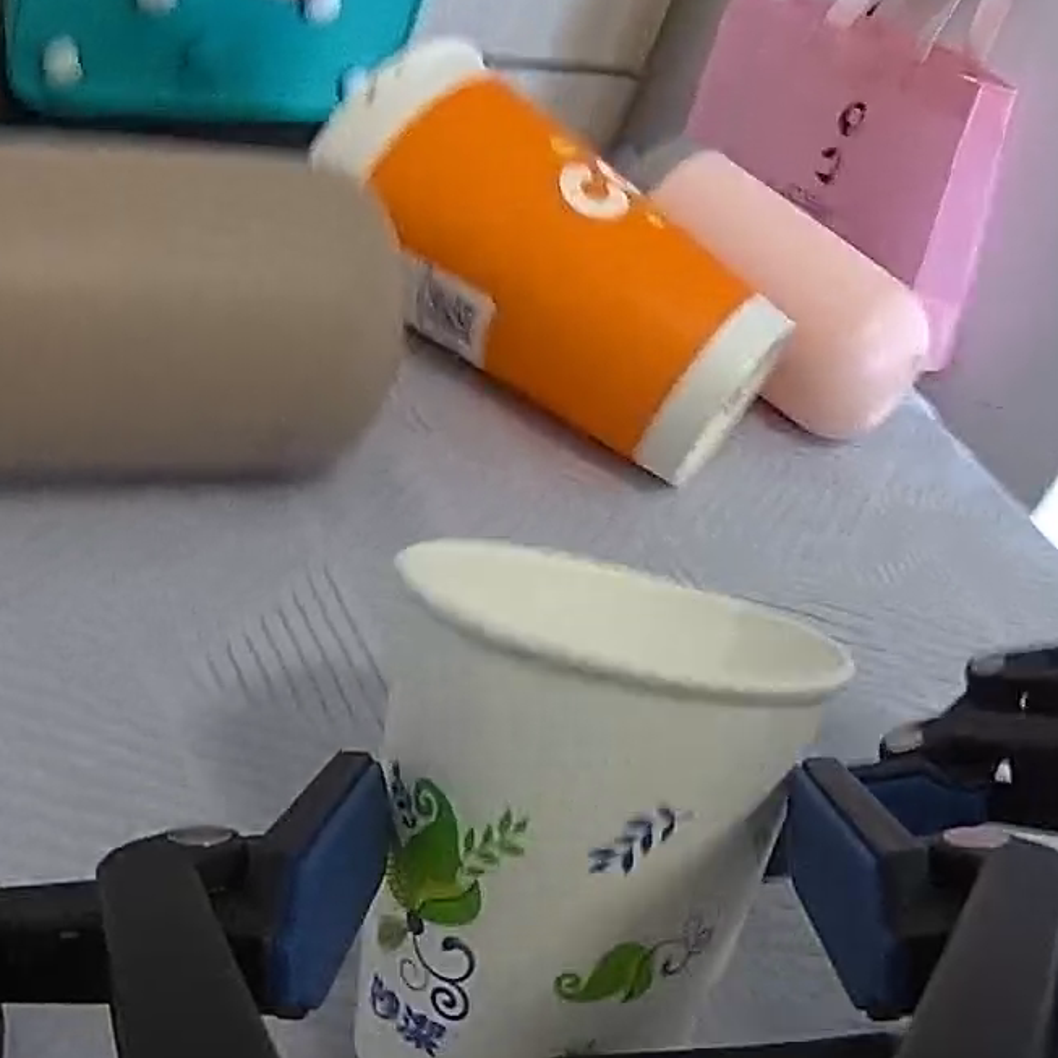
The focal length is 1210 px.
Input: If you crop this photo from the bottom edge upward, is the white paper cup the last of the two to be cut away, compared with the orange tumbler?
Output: No.
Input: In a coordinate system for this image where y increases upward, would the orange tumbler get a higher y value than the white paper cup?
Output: Yes.
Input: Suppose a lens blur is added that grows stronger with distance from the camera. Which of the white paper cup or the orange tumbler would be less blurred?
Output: The white paper cup.
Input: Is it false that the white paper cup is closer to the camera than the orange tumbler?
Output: No.
